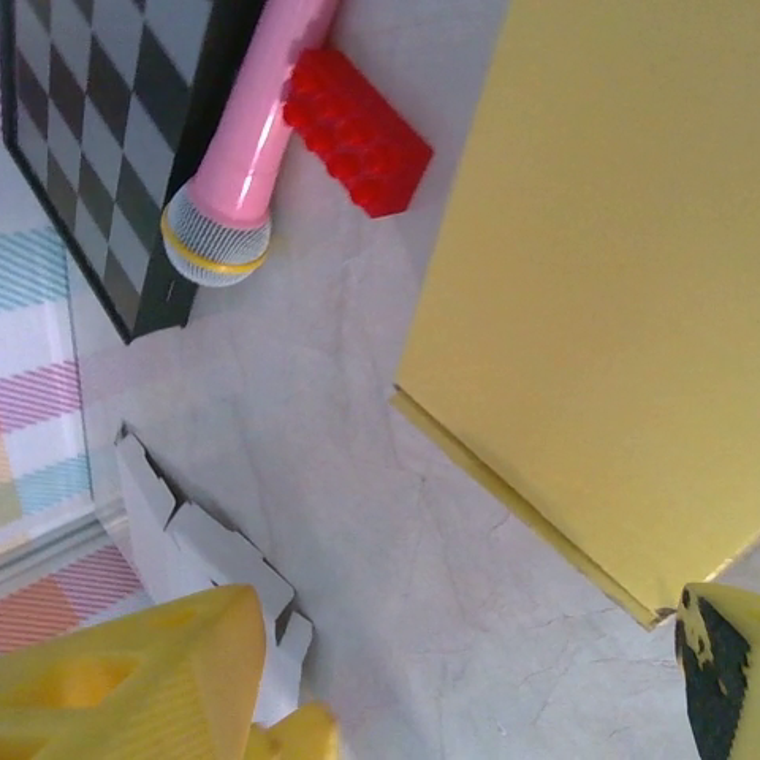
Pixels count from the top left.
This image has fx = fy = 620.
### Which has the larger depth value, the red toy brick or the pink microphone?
the pink microphone

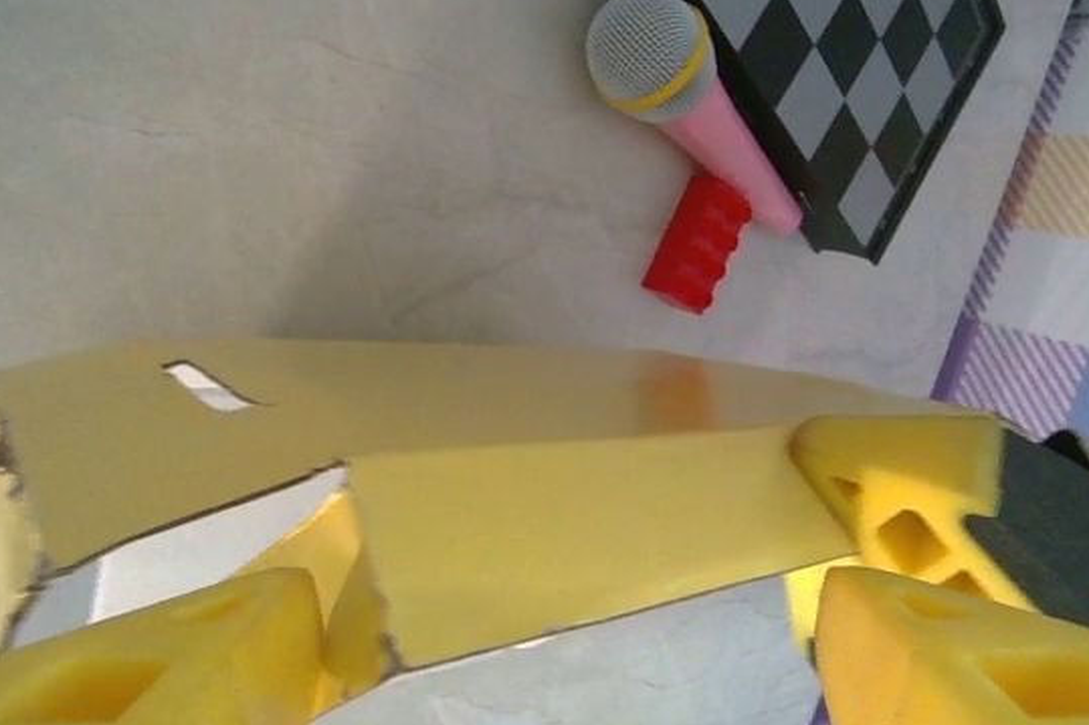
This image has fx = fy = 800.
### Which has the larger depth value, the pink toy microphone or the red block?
the red block

